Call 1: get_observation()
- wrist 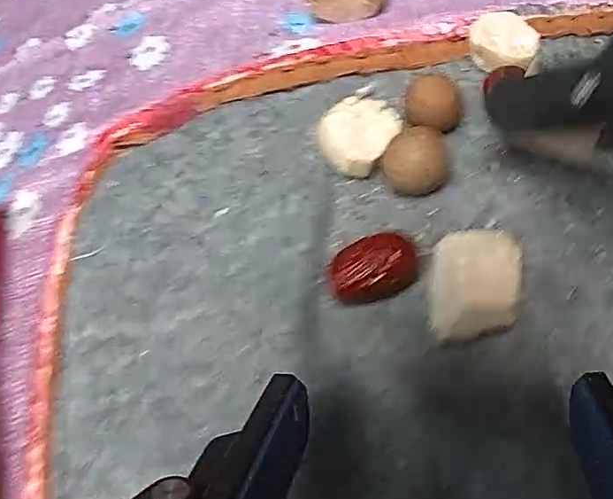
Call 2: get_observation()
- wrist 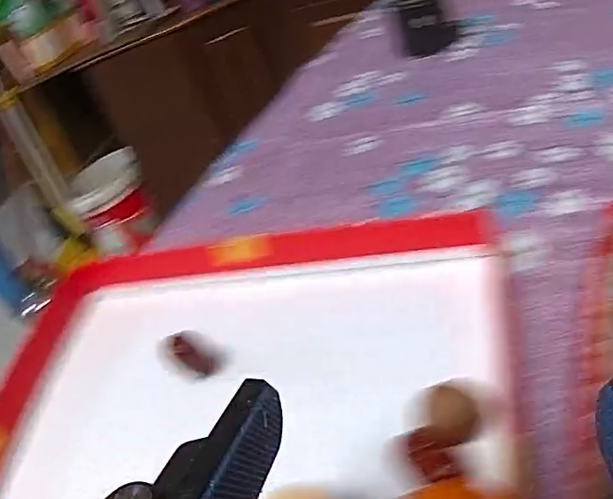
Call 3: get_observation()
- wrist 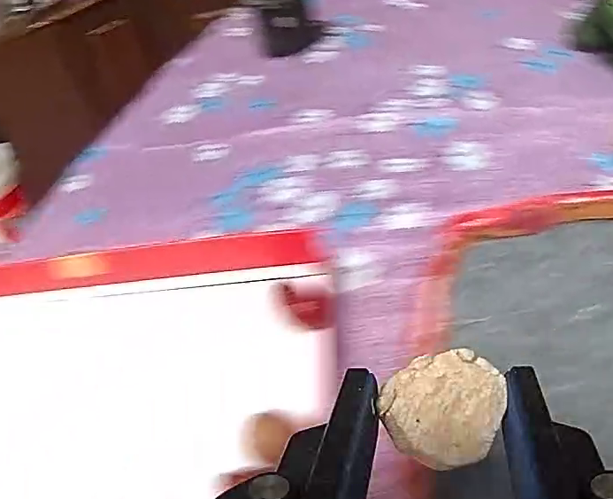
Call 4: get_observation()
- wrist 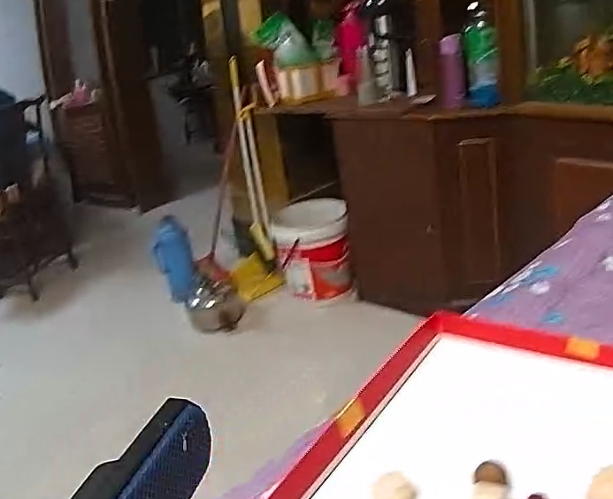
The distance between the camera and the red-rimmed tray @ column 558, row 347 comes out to 14.8 inches.
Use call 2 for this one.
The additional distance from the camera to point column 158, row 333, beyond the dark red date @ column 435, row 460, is 4.8 inches.
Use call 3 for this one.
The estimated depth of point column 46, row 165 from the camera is 62.9 inches.
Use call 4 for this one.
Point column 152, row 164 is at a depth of 148.1 inches.
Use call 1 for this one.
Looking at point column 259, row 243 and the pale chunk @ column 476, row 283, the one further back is point column 259, row 243.
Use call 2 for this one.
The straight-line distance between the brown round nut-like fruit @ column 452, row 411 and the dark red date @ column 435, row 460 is 0.7 inches.
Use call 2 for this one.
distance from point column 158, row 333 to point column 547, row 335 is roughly 7.9 inches
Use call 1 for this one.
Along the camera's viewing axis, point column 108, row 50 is 11.5 inches out.
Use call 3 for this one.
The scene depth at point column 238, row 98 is 17.7 inches.
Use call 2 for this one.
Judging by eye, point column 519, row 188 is 11.4 inches from the camera.
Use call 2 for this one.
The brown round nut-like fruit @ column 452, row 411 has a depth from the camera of 7.1 inches.
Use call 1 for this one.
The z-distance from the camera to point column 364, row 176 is 7.3 inches.
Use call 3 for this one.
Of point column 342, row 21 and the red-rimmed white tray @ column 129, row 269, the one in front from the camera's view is the red-rimmed white tray @ column 129, row 269.
